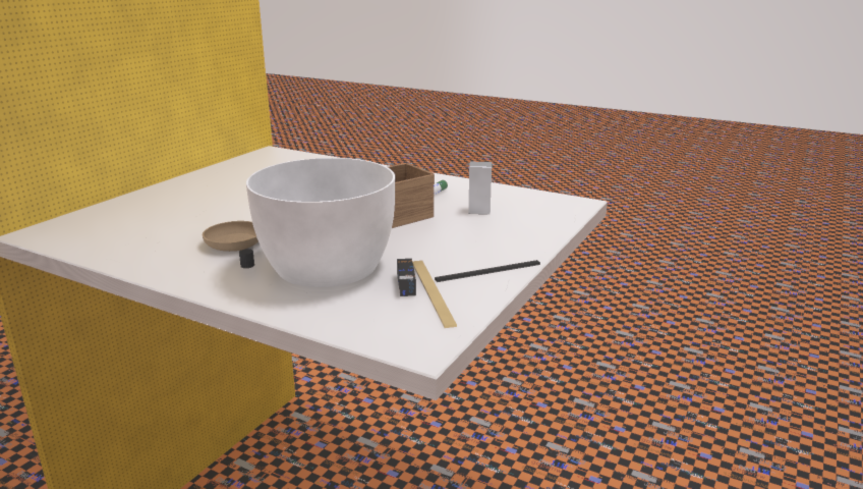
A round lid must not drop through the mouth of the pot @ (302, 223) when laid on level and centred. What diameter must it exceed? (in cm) 19.1
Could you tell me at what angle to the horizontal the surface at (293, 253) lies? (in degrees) 78
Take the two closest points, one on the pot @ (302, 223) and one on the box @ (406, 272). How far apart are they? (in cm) 2.2
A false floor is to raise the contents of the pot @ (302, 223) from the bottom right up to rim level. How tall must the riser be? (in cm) 12.7
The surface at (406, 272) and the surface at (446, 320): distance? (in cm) 10.4
